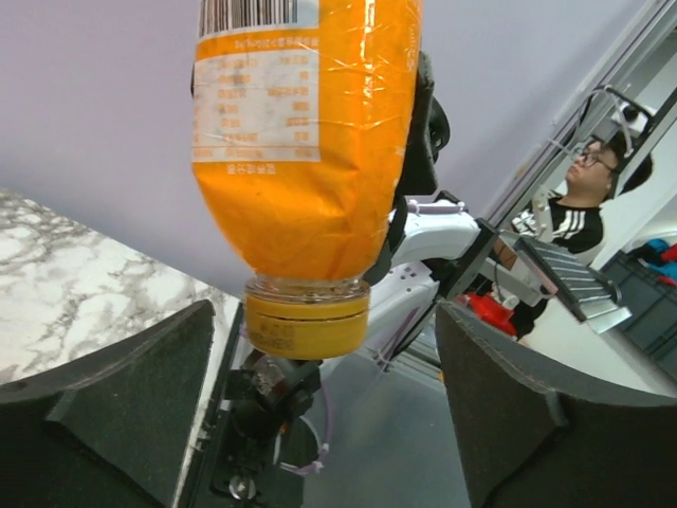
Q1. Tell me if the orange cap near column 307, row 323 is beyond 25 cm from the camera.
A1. no

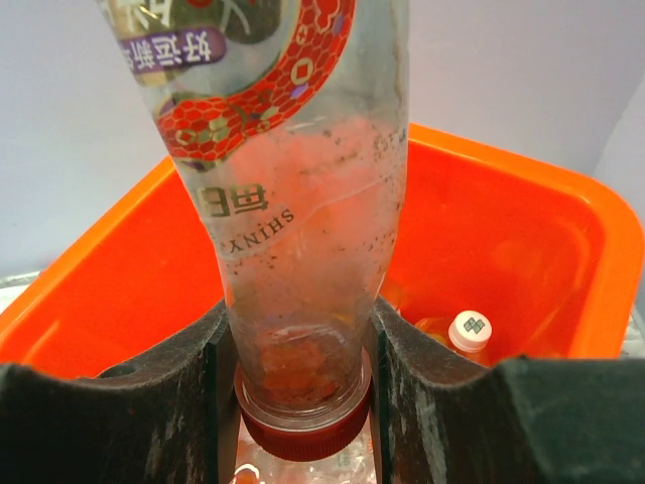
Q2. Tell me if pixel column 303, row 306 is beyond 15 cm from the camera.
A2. no

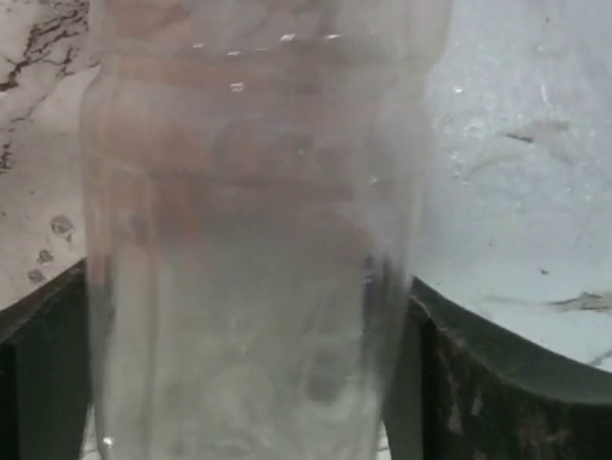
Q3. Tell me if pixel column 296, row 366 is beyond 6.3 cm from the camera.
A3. yes

